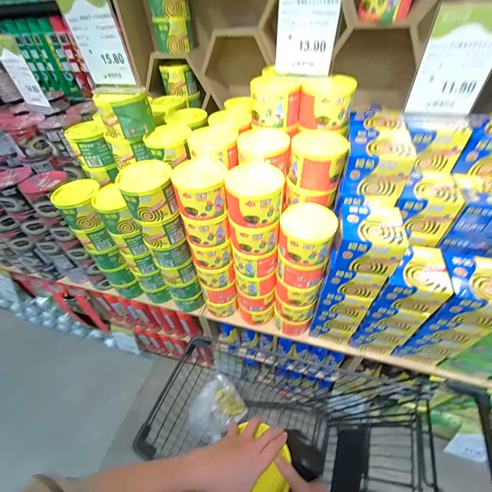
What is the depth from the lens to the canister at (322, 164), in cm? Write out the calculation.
Edges: (319, 129), (320, 191)
Real size across the line of sight ≈ 16.5 cm
Size in pixels = √((320 − 319)² + (191 − 129)²) = 62 px
Focal length ≈ 250 px
Distance from the camera = focal length × real size / size in pixels = 250 × 16.5 / 62 = 66.5 cm
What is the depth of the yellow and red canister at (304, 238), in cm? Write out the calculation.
Edges: (308, 202), (308, 267)
Real size across the line of sight ≈ 17.2 cm
Size in pixels = 267 − 202 = 65 px
Distance from the camera = focal length × real size / size in pixels = 250 × 17.2 / 65 = 66.2 cm
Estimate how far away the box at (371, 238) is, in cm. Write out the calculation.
Edges: (362, 197), (362, 273)
Real size across the line of sight ≈ 18.8 cm
Size in pixels = 273 − 197 = 76 px
Distance from the camera = focal length × real size / size in pixels = 250 × 18.8 / 76 = 61.8 cm
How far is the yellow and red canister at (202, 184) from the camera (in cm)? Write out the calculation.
Edges: (198, 157), (198, 220)
Real size across the line of sight ≈ 16.7 cm
Size in pixels = 220 − 157 = 63 px
Distance from the camera = focal length × real size / size in pixels = 250 × 16.7 / 63 = 66.3 cm
